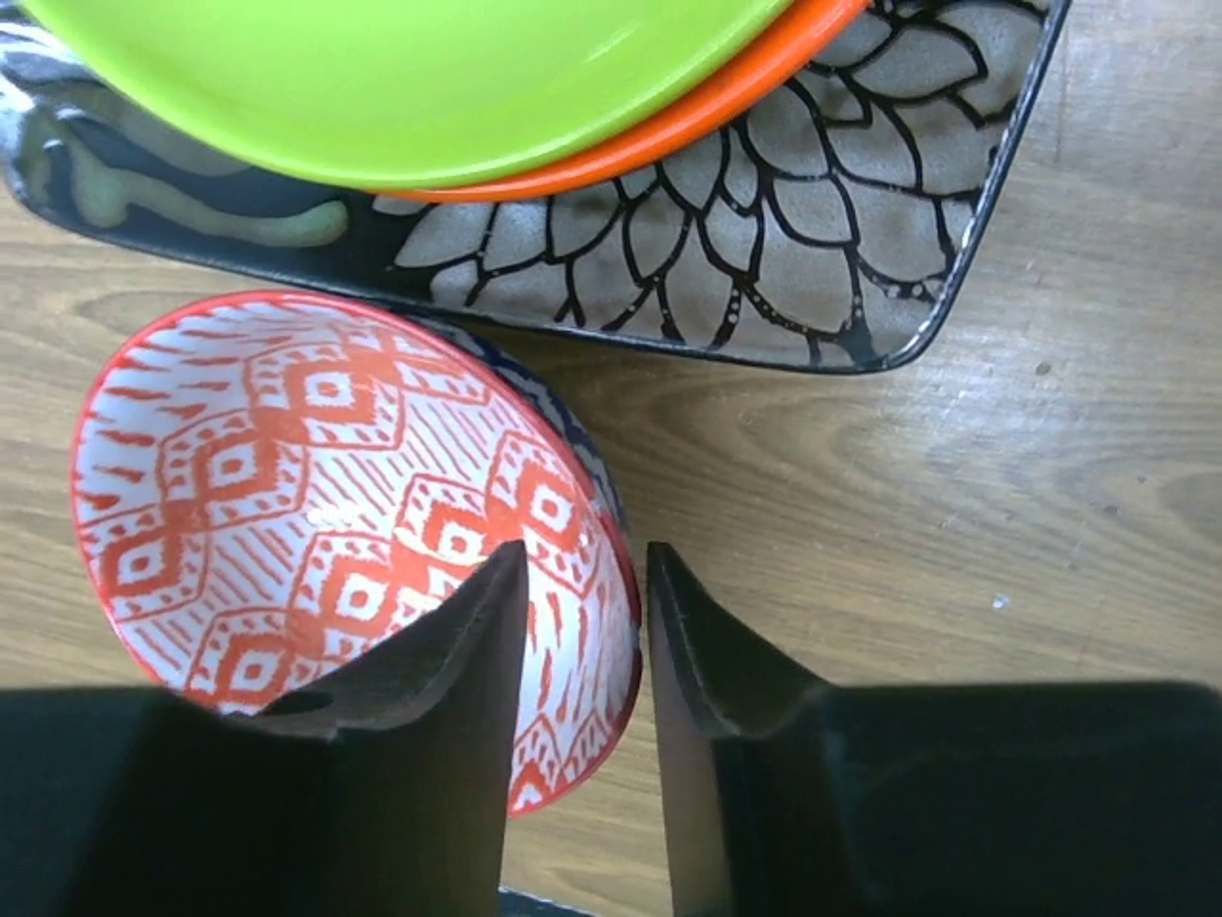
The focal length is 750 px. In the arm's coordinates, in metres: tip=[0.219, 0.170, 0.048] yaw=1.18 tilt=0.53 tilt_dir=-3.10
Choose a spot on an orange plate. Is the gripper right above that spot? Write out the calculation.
Orange plate: at (745, 96)
Going straight down, the gripper lands at: (626, 488)
Gap right in the picture ≈ 0.029 m
Gap up in the picture ≈ 0.082 m
Picture right, in the arm's axes = (cos(yaw), sin(yaw)) = (cos(1.18), sin(1.18)) = (0.381, 0.925)
Picture up, in the arm's axes = (-sin(yaw), cos(yaw)) = (-0.925, 0.381)
Move = gap right · picture right + gap up · picture up = 0.029 · (0.381, 0.925) + 0.082 · (-0.925, 0.381) = (-0.065, 0.058) m
Goal = tip + move = (0.219, 0.170) + (-0.065, 0.058) = (0.154, 0.228) m
Length of the move = √((-0.065)² + 0.058²) = 0.087 m
Lined up (within 0.02 m)? 0.087 ≥ 0.02, so no
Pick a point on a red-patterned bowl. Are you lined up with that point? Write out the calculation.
Red-patterned bowl: at (325, 497)
Going straight down, the gripper lands at: (626, 488)
Gap right in the picture ≈ -0.072 m
Gap up in the picture ≈ -0.003 m
Picture right, in the arm's axes = (cos(yaw), sin(yaw)) = (cos(1.18), sin(1.18)) = (0.381, 0.925)
Picture up, in the arm's axes = (-sin(yaw), cos(yaw)) = (-0.925, 0.381)
Move = gap right · picture right + gap up · picture up = -0.072 · (0.381, 0.925) + (-0.003) · (-0.925, 0.381) = (-0.025, -0.068) m
Goal = tip + move = (0.219, 0.170) + (-0.025, -0.068) = (0.194, 0.102) m
Length of the move = √((-0.025)² + (-0.068)²) = 0.072 m
Lined up (within 0.02 m)? 0.072 ≥ 0.02, so no
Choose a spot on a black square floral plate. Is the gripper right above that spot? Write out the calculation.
Black square floral plate: at (802, 230)
Going straight down, the gripper lands at: (626, 488)
Gap right in the picture ≈ 0.037 m
Gap up in the picture ≈ 0.063 m
Picture right, in the arm's axes = (cos(yaw), sin(yaw)) = (cos(1.18), sin(1.18)) = (0.381, 0.925)
Picture up, in the arm's axes = (-sin(yaw), cos(yaw)) = (-0.925, 0.381)
Move = gap right · picture right + gap up · picture up = 0.037 · (0.381, 0.925) + 0.063 · (-0.925, 0.381) = (-0.044, 0.058) m
Goal = tip + move = (0.219, 0.170) + (-0.044, 0.058) = (0.175, 0.228) m
Length of the move = √((-0.044)² + 0.058²) = 0.073 m
Lined up (within 0.02 m)? 0.073 ≥ 0.02, so no
